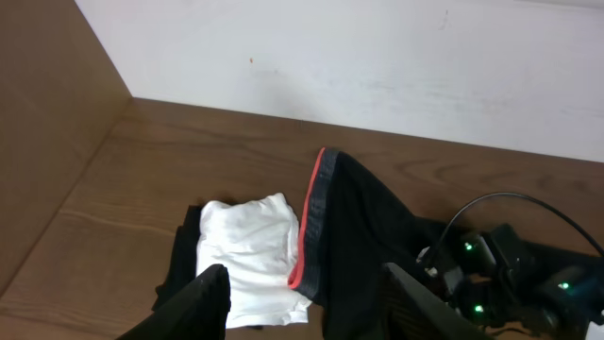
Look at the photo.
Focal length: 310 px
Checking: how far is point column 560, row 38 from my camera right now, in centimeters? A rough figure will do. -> The depth is 53 centimeters.
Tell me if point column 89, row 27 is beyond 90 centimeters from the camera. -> no
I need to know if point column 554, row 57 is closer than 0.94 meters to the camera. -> yes
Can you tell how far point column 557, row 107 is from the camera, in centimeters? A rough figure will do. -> It's roughly 65 centimeters from the lens.
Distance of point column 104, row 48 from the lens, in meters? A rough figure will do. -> Depth: 0.71 meters.
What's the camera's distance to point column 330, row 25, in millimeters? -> About 577 millimeters from the camera.
